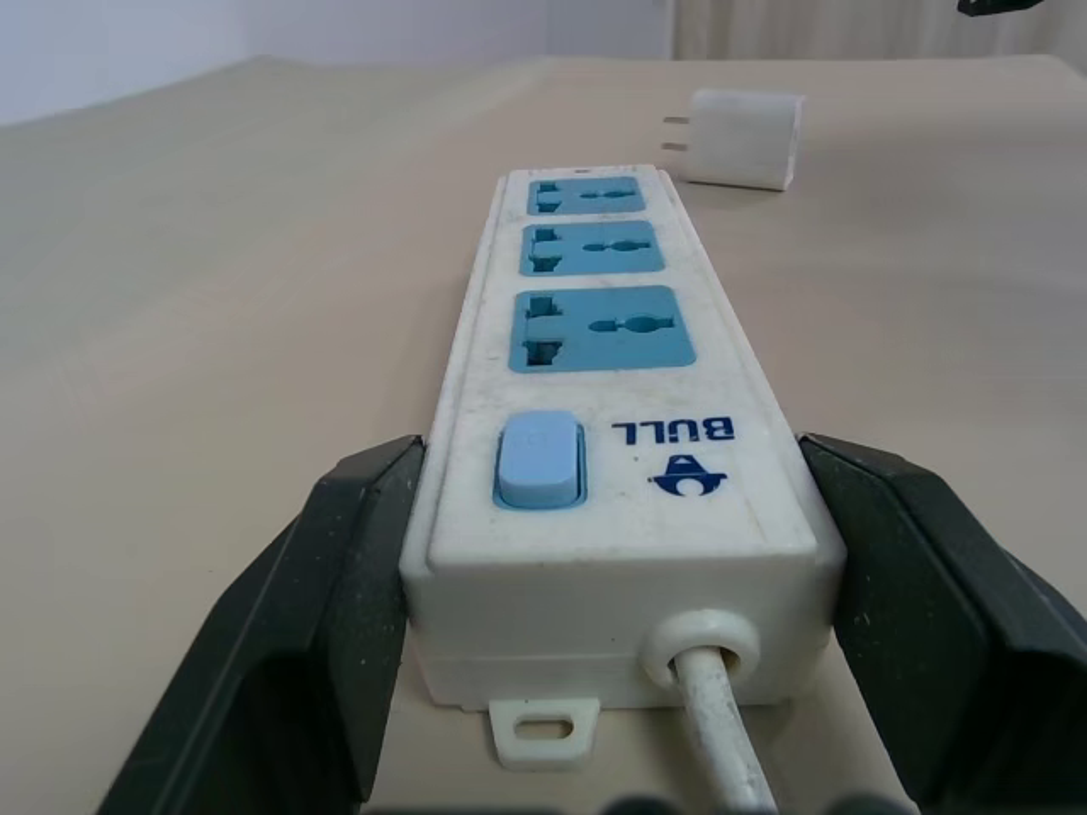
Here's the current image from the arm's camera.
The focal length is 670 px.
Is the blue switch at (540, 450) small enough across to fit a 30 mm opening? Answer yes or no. Yes
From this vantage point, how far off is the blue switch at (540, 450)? I'd estimate 9.4 cm.
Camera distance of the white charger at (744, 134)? Looks like 28.5 cm.
